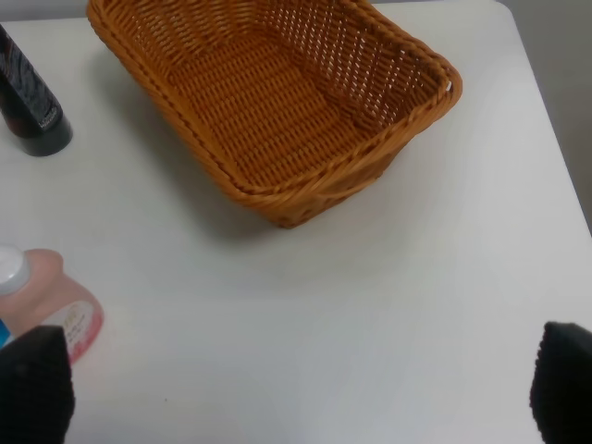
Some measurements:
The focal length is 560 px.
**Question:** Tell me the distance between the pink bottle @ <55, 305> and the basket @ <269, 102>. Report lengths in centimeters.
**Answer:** Approx. 26.4 centimeters

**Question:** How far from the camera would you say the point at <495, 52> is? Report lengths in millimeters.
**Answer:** Approx. 602 millimeters

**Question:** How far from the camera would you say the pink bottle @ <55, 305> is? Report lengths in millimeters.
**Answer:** Approx. 355 millimeters

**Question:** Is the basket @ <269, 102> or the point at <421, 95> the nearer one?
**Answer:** The point at <421, 95>

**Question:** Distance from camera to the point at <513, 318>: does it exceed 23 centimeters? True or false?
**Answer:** True

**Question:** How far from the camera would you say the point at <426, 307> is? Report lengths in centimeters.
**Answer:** Approx. 42.1 centimeters

